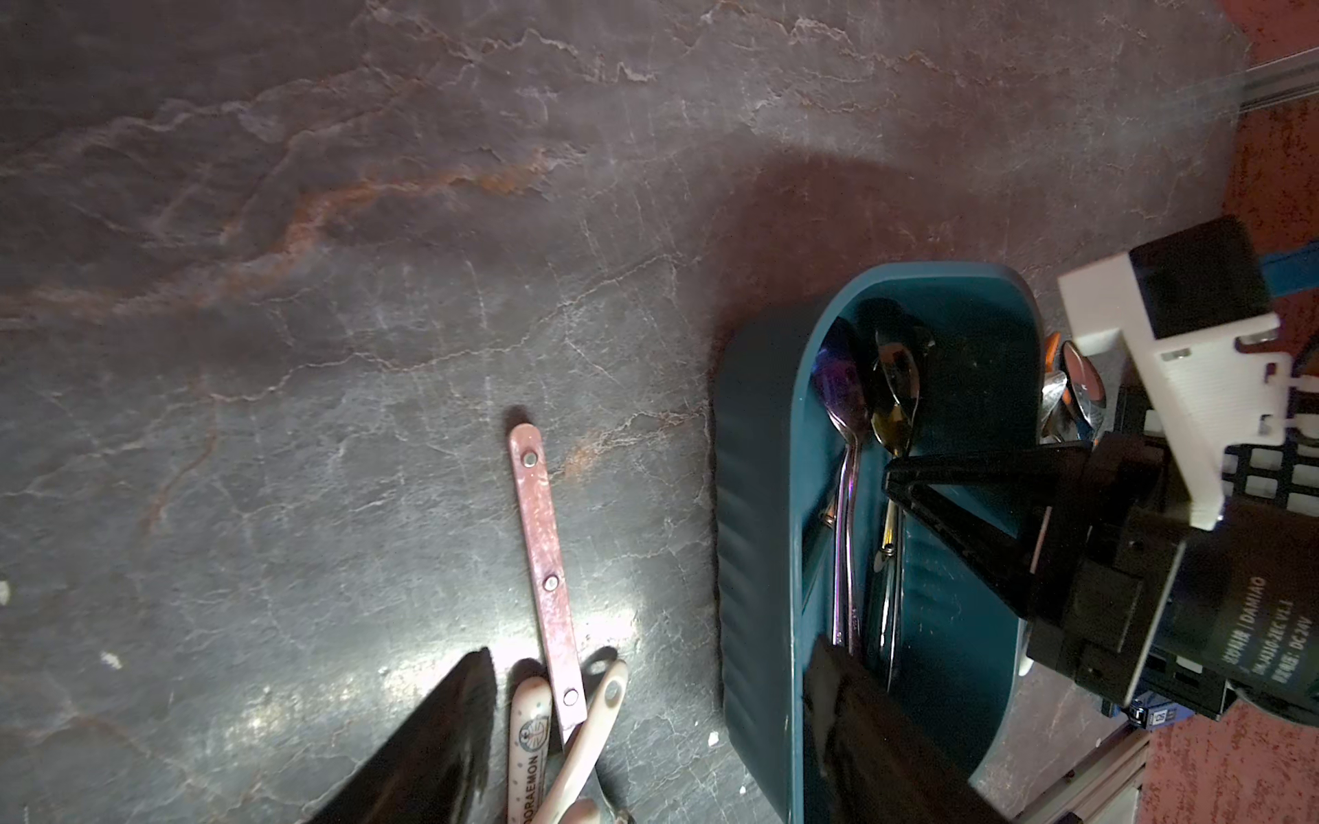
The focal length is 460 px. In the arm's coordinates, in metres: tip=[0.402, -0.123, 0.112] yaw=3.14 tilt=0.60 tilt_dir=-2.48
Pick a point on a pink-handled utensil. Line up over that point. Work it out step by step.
Pink-handled utensil: pixel (543, 543)
Going straight down, the gripper lands at: (541, 529)
Gap right in the image ≈ 0.000 m
Gap up in the image ≈ -0.005 m
Image right, in the arm's axes = (cos(yaw), sin(yaw)) = (cos(3.14), sin(3.14)) = (-1.000, 0.002)
Image up, in the arm's axes = (-sin(yaw), cos(yaw)) = (-0.002, -1.000)
Move = gap right × image right + gap up × image up = 0.000 × (-1.000, 0.002) + (-0.005) × (-0.002, -1.000) = (0.000, 0.005) m
Target = tip + move = (0.402, -0.123) + (0.000, 0.005) = (0.402, -0.118) m
Length of the move = √(0.000² + 0.005²) = 0.005 m
Already lined up (within 0.02 m)? 0.005 < 0.02, so yes
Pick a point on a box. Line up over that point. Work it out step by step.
Box: pixel (756, 543)
Going straight down, the gripper lands at: (541, 529)
Gap right in the image ≈ 0.077 m
Gap up in the image ≈ -0.010 m
Image right, in the arm's axes = (cos(yaw), sin(yaw)) = (cos(3.14), sin(3.14)) = (-1.000, 0.002)
Image up, in the arm's axes = (-sin(yaw), cos(yaw)) = (-0.002, -1.000)
Move = gap right × image right + gap up × image up = 0.077 × (-1.000, 0.002) + (-0.010) × (-0.002, -1.000) = (-0.077, 0.010) m
Target = tip + move = (0.402, -0.123) + (-0.077, 0.010) = (0.325, -0.113) m
Length of the move = √((-0.077)² + 0.010²) = 0.078 m
Already lined up (within 0.02 m)? 0.078 ≥ 0.02, so no
